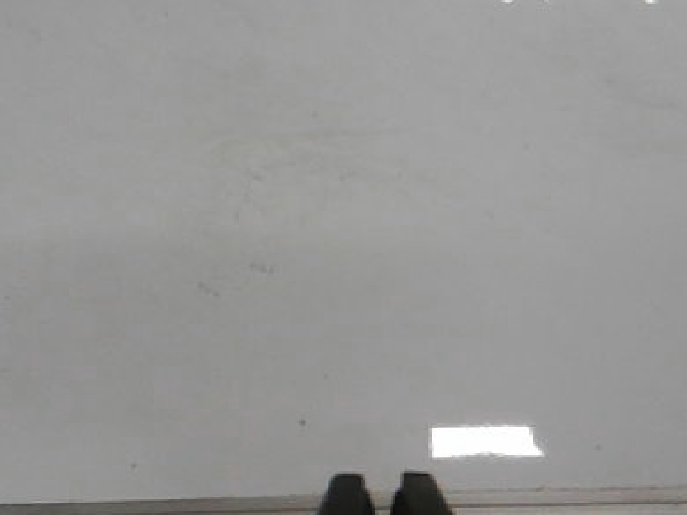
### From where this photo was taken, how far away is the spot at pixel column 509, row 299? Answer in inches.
7.1 in

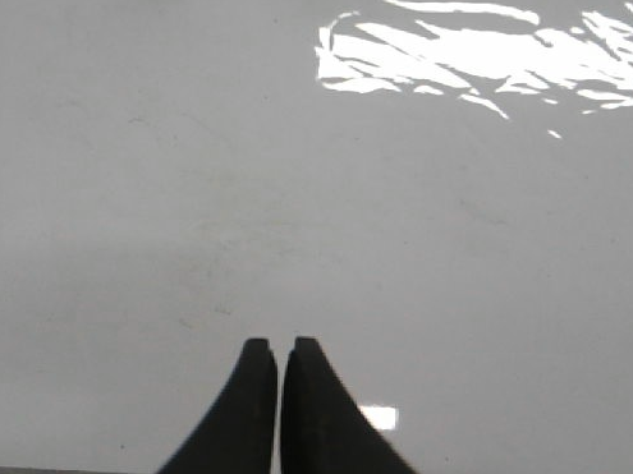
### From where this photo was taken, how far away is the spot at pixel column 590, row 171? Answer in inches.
8.2 in

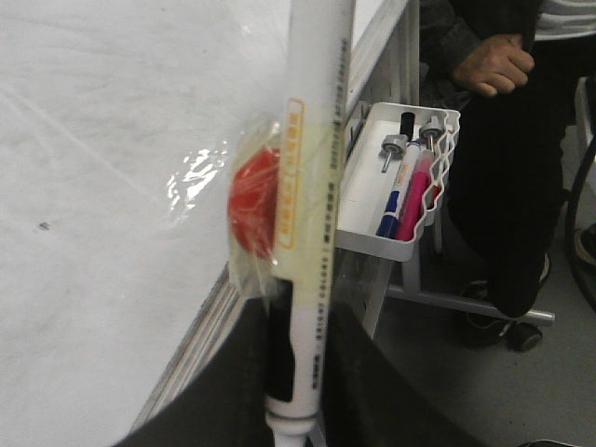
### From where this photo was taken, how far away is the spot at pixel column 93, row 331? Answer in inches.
6.5 in

